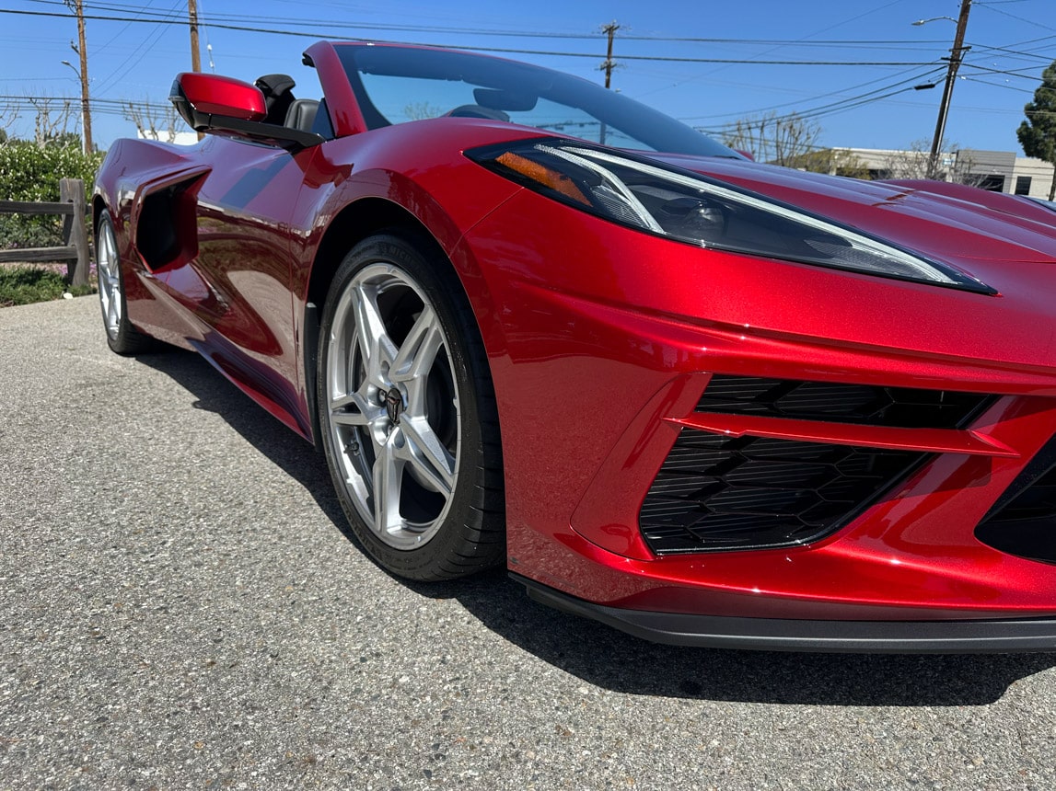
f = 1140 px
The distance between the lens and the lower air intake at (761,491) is 1.61 m.
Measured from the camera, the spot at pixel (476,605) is 1.99 m away.
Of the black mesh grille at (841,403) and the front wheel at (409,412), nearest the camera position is the black mesh grille.
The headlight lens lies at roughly 1.63 m from the camera.
